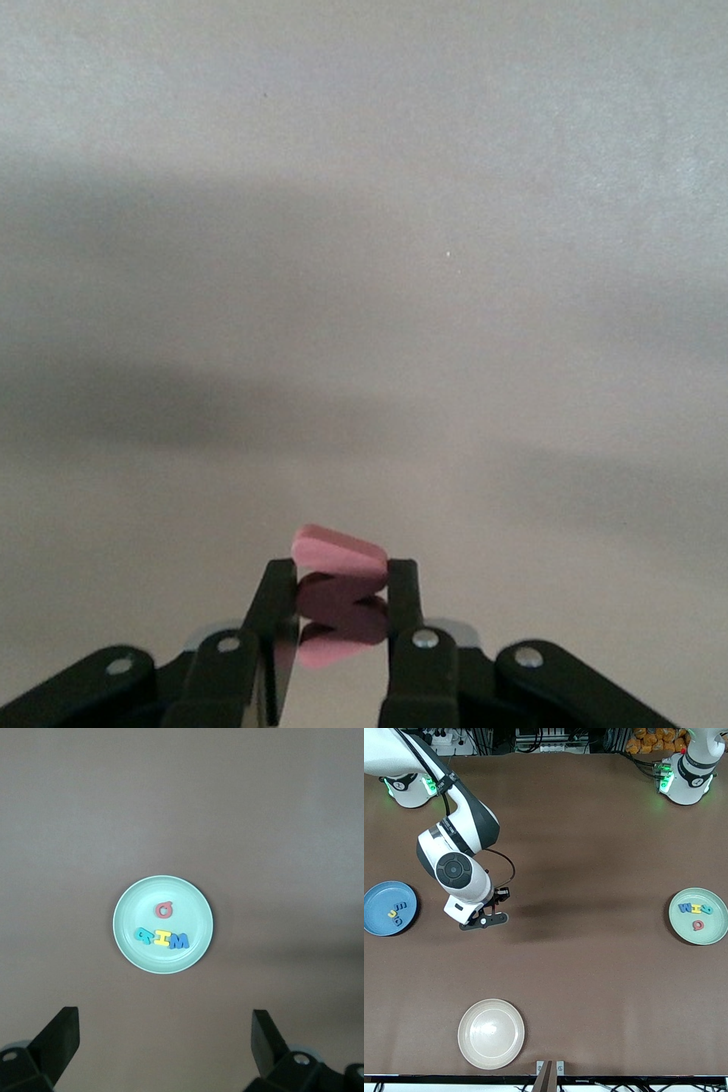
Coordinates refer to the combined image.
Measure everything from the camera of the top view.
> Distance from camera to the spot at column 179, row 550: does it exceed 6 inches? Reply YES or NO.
YES
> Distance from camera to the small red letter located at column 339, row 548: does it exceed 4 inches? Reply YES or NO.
YES
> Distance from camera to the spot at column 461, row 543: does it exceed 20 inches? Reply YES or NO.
NO
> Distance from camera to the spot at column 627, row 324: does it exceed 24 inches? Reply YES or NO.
NO
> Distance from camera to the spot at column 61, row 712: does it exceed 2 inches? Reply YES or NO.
YES
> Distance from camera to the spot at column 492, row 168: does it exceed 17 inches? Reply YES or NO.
NO
